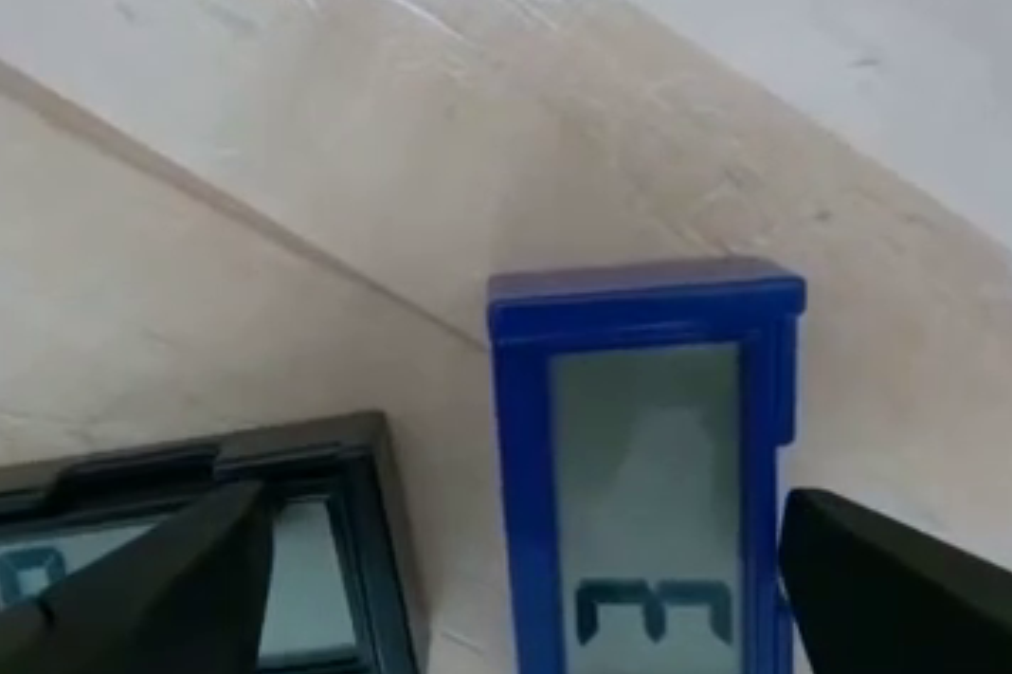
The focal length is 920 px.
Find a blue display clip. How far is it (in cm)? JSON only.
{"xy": [643, 348], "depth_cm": 10.3}
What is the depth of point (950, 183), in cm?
11.2
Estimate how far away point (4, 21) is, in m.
0.111
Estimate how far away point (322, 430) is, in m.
0.119
